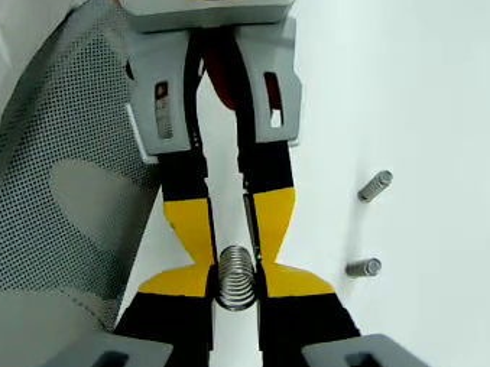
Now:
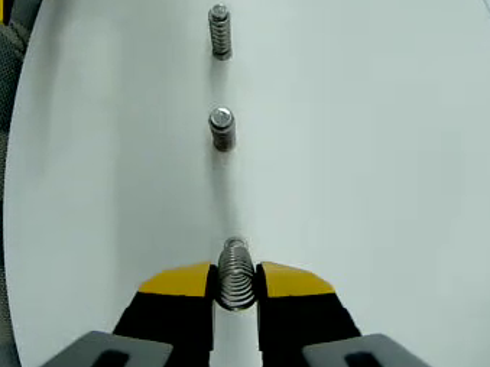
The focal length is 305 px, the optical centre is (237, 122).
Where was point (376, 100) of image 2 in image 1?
[461, 252]
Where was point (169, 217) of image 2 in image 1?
hidden
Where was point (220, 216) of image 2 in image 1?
hidden
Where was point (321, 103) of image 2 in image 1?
[425, 250]
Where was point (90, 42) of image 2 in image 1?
hidden
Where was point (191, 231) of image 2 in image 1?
hidden
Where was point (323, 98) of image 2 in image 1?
[427, 247]
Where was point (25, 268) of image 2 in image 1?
hidden
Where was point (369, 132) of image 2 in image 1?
[450, 276]
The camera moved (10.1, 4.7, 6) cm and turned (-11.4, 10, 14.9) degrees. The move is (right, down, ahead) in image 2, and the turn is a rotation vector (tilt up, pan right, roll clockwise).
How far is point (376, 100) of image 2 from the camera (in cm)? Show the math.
In image 1: (461, 252)
Lens distortion: too large to triangulate
Depth by eye ≈ 24.7 cm
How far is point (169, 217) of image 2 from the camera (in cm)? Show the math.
In image 1: hidden, so can't triangulate
Depth by eye ≈ 21.7 cm
